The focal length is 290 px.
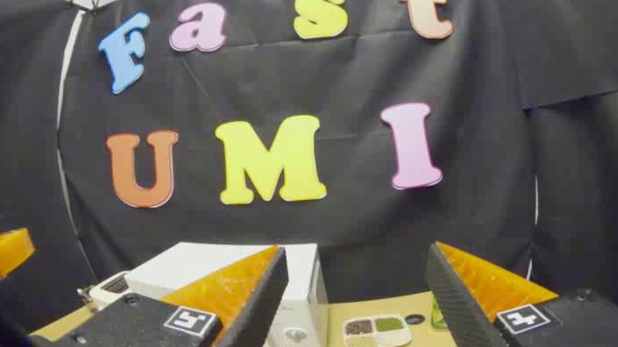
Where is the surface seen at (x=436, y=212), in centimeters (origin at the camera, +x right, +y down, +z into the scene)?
(41.4, 15.5, 86.5)

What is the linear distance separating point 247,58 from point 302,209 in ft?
2.001

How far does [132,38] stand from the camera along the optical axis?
0.887m

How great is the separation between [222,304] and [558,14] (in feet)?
3.515

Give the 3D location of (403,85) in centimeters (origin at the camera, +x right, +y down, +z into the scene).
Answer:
(31.1, -32.9, 86.0)

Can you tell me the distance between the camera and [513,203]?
0.810 m

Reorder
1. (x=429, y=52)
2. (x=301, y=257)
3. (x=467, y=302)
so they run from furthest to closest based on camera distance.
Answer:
(x=429, y=52) > (x=301, y=257) > (x=467, y=302)

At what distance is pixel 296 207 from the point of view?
36.00 inches

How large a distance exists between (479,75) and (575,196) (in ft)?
1.950

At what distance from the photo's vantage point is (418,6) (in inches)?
32.26

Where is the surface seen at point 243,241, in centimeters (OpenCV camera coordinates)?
(-22.4, 26.4, 92.7)

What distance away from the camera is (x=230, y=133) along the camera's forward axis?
2.993 ft

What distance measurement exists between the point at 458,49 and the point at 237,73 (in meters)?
0.789

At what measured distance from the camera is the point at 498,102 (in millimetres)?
802

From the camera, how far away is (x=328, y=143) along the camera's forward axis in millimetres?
894

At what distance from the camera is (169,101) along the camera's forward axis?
35.09 inches

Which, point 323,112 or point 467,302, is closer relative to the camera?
point 467,302

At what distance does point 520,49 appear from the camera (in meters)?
0.718

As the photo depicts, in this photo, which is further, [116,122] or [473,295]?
[116,122]

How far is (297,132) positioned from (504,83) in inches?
30.43

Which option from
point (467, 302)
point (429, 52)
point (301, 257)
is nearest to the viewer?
point (467, 302)

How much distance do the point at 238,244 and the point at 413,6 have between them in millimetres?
1157

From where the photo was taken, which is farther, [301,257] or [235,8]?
[235,8]
